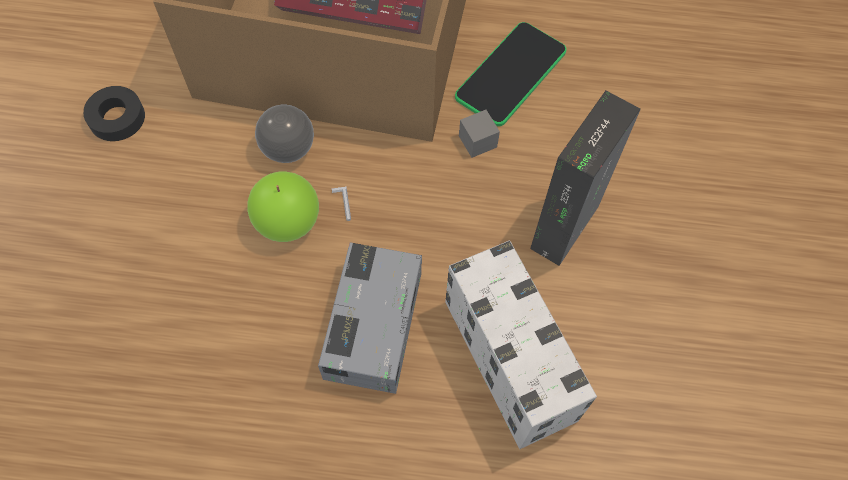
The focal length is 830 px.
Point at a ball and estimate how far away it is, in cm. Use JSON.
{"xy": [284, 133], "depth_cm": 92.1}
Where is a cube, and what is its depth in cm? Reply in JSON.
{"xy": [479, 133], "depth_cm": 95.7}
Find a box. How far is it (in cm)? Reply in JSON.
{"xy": [371, 318], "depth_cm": 83.9}
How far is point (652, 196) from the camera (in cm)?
96.3
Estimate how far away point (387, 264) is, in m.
0.86
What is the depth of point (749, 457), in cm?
83.4
